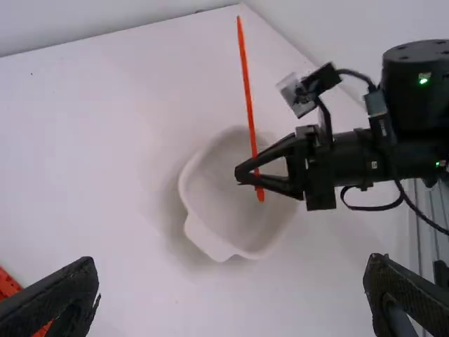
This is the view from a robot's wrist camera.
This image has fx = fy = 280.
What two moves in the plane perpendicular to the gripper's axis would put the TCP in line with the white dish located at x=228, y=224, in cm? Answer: 0.3 centimeters to the left; 14.2 centimeters down
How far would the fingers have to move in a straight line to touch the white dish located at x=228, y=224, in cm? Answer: 25.7 centimeters
